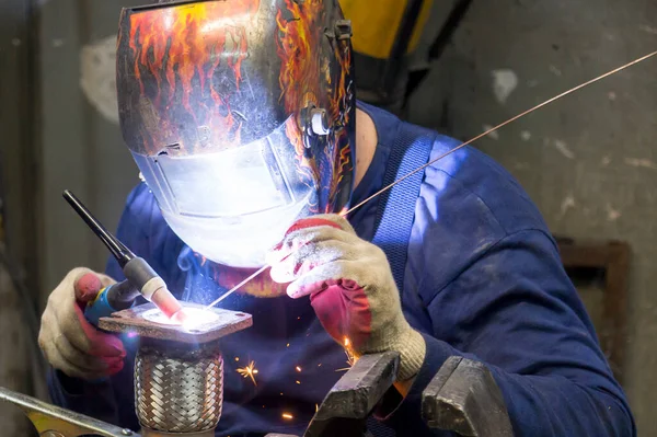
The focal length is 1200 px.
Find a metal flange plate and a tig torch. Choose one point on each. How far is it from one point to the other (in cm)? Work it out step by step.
Metal flange plate: at (177, 332), depth ≈ 121.0 cm
Tig torch: at (131, 273), depth ≈ 129.4 cm
Difference in the image plane ≈ 8.2 cm
Depth difference = 129.4 - 121.0 = 8.4 cm
Total distance = √(difference in the image plane² + depth difference²) = √(8.2² + 8.4²) = 11.7 cm
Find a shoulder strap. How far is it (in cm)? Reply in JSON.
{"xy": [401, 195], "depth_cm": 146.6}
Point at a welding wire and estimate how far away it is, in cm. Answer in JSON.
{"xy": [499, 126], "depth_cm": 148.0}
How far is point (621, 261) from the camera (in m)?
1.852
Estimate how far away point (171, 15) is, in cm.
131.2
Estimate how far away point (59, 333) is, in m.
1.480
